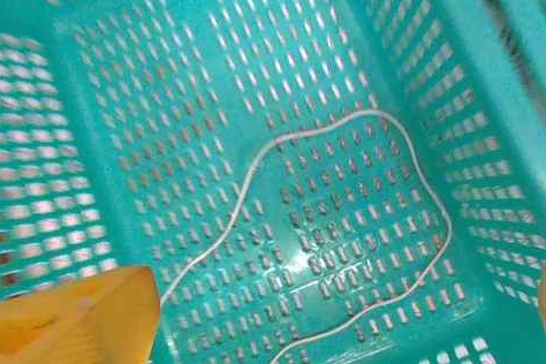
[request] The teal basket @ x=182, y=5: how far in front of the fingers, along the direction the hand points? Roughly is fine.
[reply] The fingertips would draw even with the teal basket @ x=182, y=5 after a forward move of 23 centimetres.
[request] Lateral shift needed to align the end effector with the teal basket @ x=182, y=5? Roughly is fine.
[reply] The off-center distance of the teal basket @ x=182, y=5 from the gripper centerline is 10 centimetres to the left.
